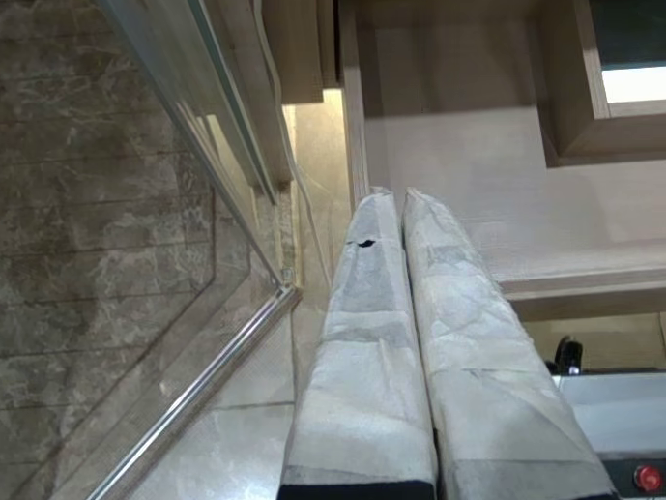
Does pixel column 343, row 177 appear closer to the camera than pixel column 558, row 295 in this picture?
No

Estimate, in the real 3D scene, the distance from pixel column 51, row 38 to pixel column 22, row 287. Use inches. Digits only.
15.8

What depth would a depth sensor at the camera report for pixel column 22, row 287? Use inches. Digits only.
34.9

